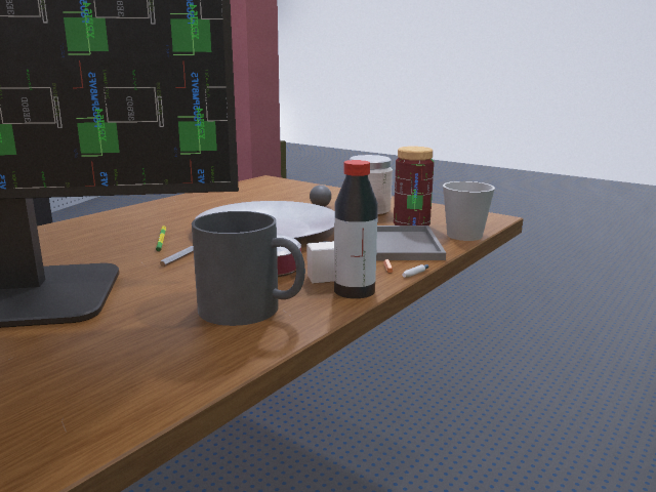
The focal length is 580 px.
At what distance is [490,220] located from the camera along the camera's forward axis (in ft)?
3.37

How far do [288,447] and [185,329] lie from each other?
0.99m

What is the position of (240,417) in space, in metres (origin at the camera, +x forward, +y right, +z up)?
(1.622, -0.245, -0.481)

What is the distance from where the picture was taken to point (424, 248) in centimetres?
86.8

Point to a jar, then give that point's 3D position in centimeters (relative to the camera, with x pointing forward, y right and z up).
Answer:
[413, 186], at (93.8, 13.8, 9.7)

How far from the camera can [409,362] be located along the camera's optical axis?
1920 mm

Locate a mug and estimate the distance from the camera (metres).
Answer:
(240,267), 0.604 metres

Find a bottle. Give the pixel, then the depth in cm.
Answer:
[356,233], 66.9 cm

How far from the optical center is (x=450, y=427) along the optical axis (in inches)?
62.27

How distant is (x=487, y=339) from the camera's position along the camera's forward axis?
207.6cm

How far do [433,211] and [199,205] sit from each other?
0.45 metres

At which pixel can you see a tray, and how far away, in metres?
(408, 243), 0.891 metres

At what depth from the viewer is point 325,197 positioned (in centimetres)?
109.0

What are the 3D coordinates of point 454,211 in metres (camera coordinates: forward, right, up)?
(0.904, 0.197, 0.054)

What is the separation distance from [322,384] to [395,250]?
3.366 ft

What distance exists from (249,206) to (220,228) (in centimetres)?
37.7

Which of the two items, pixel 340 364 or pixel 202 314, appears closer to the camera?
pixel 202 314

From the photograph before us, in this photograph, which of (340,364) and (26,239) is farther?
(340,364)

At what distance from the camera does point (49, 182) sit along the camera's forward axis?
0.66 meters

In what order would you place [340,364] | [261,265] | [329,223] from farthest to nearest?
[340,364] > [329,223] > [261,265]

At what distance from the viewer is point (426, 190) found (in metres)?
0.94
